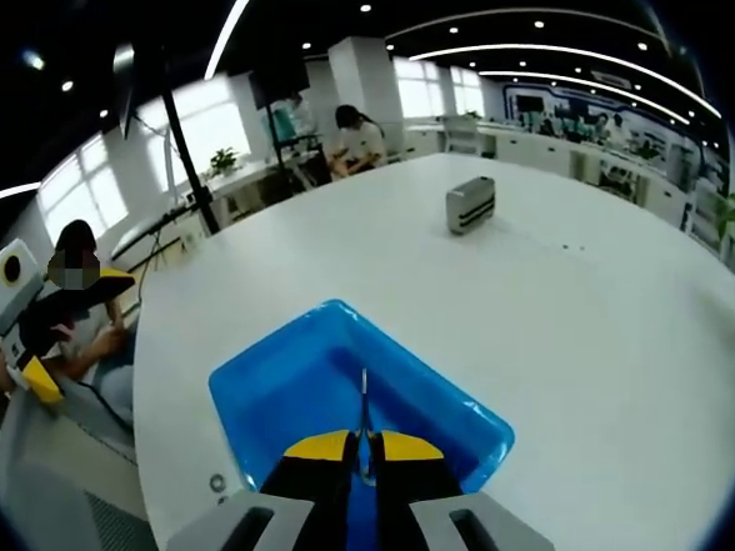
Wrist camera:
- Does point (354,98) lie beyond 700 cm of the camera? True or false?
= false
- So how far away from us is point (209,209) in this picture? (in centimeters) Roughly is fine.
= 75
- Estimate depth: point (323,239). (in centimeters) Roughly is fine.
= 44
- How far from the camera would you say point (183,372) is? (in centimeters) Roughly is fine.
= 23
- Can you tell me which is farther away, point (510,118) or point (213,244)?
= point (510,118)
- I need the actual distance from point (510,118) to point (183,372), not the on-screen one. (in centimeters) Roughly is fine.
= 695
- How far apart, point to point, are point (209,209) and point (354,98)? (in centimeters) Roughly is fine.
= 362
